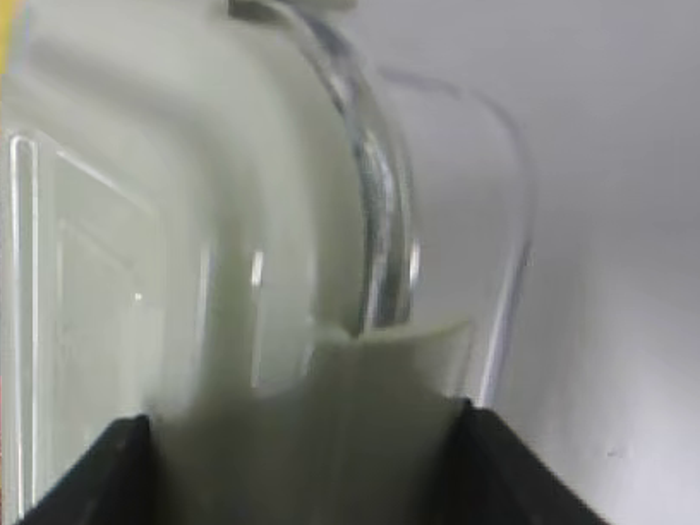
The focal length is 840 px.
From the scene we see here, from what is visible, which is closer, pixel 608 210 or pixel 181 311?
pixel 181 311

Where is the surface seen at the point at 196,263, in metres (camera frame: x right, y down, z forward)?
(-0.018, 0.000, 0.097)

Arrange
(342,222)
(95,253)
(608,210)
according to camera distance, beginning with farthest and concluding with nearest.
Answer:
(608,210) → (95,253) → (342,222)

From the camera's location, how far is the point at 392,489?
0.331ft

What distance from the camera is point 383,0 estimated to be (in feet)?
0.60

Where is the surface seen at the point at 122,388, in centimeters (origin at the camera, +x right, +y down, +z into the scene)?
(-3.2, 1.8, 11.6)

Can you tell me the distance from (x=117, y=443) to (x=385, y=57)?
112mm

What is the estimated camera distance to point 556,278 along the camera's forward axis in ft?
0.52

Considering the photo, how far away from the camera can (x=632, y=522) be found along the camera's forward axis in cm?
15.0

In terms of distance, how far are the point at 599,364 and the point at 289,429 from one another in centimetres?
7.6

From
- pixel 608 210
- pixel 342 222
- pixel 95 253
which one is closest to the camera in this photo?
pixel 342 222

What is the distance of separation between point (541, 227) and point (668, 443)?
44 millimetres

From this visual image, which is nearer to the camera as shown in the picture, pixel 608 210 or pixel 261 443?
pixel 261 443

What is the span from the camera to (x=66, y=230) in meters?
0.12

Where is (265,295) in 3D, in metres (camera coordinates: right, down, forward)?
(-0.010, 0.004, 0.094)

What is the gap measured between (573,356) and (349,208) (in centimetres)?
7.9

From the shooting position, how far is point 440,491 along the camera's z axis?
0.11 metres

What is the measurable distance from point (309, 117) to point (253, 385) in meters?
0.03

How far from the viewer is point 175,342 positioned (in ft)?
0.34

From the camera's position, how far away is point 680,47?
136mm

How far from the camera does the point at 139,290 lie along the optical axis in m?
0.11
